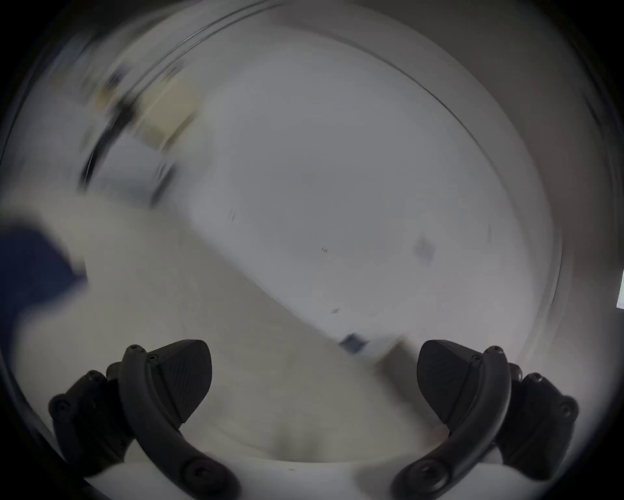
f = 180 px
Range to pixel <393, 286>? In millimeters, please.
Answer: 1303 millimeters
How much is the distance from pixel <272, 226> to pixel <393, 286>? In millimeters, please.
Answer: 983 millimeters
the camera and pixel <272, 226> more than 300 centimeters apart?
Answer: no
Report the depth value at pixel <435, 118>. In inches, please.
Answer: 52.6 inches
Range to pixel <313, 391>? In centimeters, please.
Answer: 52.9 centimeters
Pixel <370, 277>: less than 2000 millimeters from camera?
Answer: yes
